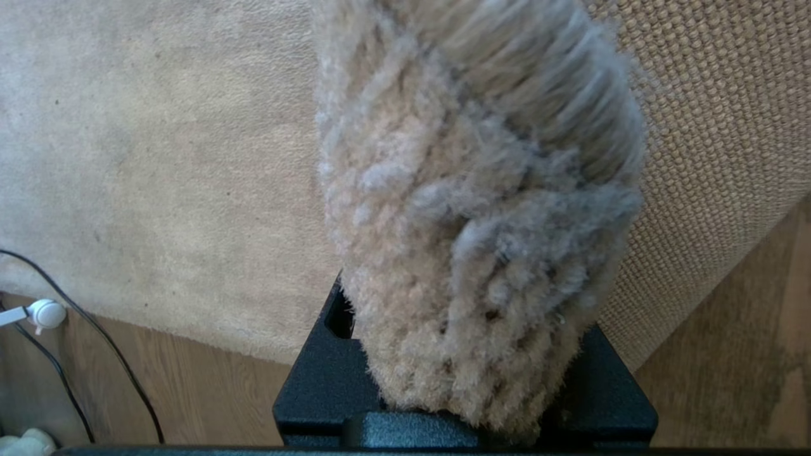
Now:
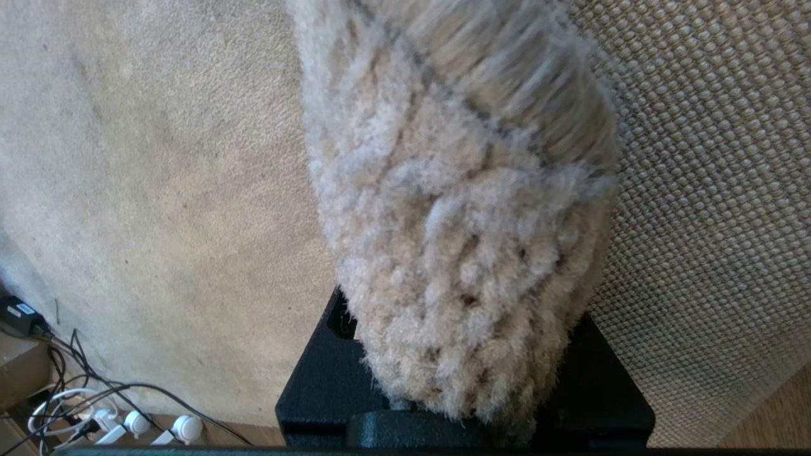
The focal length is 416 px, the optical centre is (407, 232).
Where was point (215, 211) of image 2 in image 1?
[190, 70]
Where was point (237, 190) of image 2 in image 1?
[224, 53]
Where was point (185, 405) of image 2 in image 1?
[55, 287]
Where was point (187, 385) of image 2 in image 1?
[69, 263]
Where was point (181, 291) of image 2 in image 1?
[110, 151]
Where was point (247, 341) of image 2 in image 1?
[164, 223]
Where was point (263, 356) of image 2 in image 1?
[175, 244]
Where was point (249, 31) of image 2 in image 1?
out of view
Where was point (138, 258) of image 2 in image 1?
[74, 101]
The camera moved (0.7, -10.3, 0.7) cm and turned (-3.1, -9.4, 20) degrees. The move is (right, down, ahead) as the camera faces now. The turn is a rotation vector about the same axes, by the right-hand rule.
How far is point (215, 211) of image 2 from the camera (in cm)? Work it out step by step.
Same point in image 1: (190, 70)
Lens distortion: small
With the camera's turn undone = (190, 70) rotated by (3.1, 9.4, -20) degrees = (224, 126)
Shift in y = 126 − 211 = -85 px
Pixels from centre = 126 − 232 = -106 px
Depth = (focal length × move down − pixels from centre × move ahead) / shift = (416 × (-10.3) − (-106) × 0.7) / (-85) = (-4284.8 − (-74.2)) / (-85) = -4210.6 / (-85) = 49.5 cm
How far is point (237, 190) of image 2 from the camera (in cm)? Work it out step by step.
Same point in image 1: (224, 53)
Lens distortion: small
With the camera's turn undone = (224, 53) rotated by (3.1, 9.4, -20) degrees = (246, 98)
Shift in y = 98 − 190 = -92 px
Pixels from centre = 98 − 232 = -134 px
Depth = (focal length × move down − pixels from centre × move ahead) / shift = (416 × (-10.3) − (-134) × 0.7) / (-92) = (-4284.8 − (-93.8)) / (-92) = -4191 / (-92) = 45.6 cm
